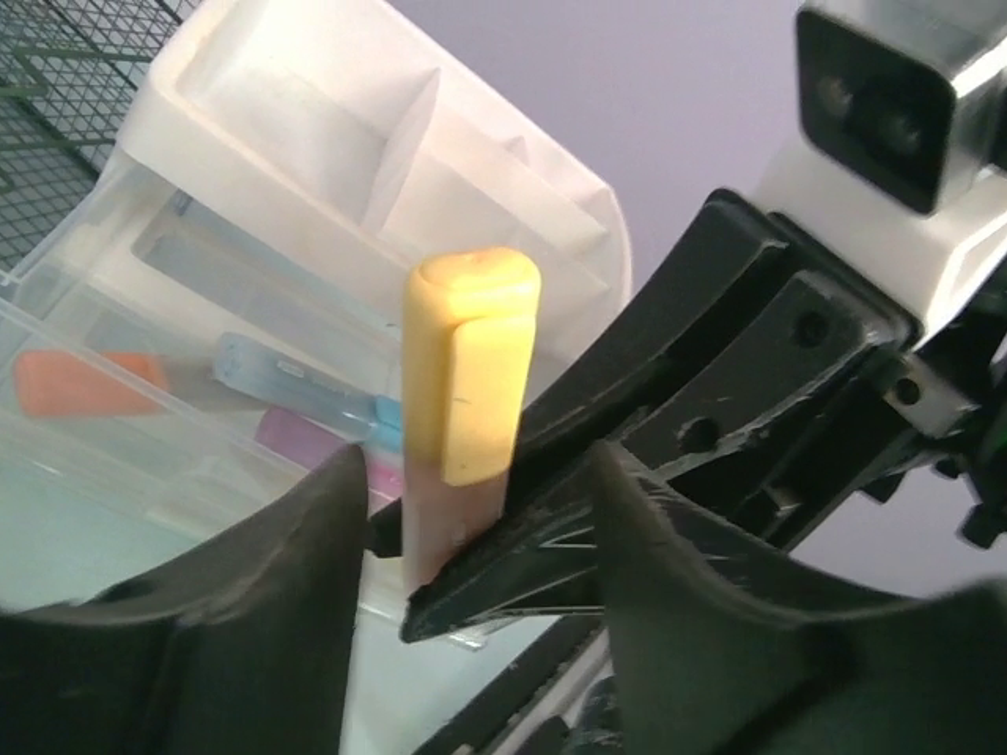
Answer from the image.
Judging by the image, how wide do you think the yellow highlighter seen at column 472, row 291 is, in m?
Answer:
0.022 m.
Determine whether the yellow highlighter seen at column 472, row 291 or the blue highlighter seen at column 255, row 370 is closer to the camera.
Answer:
The yellow highlighter.
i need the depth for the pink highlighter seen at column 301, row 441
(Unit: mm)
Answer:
277 mm.
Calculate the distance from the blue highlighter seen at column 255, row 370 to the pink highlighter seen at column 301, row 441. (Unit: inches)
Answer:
1.4 in.
